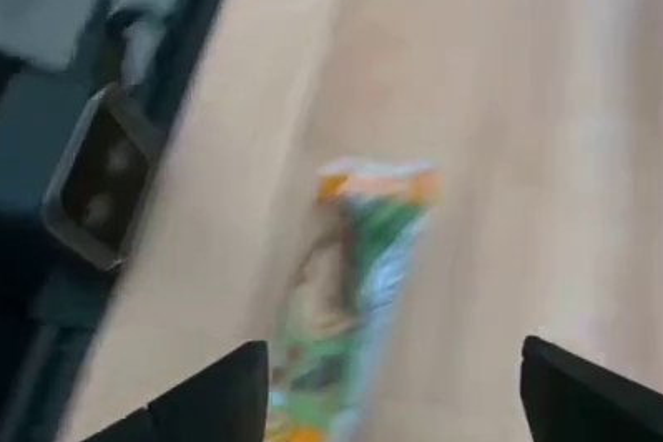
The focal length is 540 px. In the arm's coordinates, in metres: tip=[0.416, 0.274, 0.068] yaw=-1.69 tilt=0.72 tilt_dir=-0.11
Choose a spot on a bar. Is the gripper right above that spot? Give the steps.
Bar: at (339, 318)
Going straight down, the gripper lands at: (374, 401)
Error right in the picture ≈ -0.010 m
Error up in the picture ≈ 0.020 m
Picture right, in the arm's axes = (cos(yaw), sin(yaw)) = (cos(-1.69), sin(-1.69)) = (-0.119, -0.993)
Picture up, in the arm's axes = (-sin(yaw), cos(yaw)) = (0.993, -0.119)
Move = error right * picture right + error up * picture up = -0.010 * (-0.119, -0.993) + 0.020 * (0.993, -0.119) = (0.021, 0.008) m
New position = tip + move = (0.416, 0.274) + (0.021, 0.008) = (0.437, 0.282) m
Distance to move = sqrt(0.021^2 + 0.008^2) = 0.022 m
Lined up (within 0.02 m)? 0.022 >= 0.02, so no
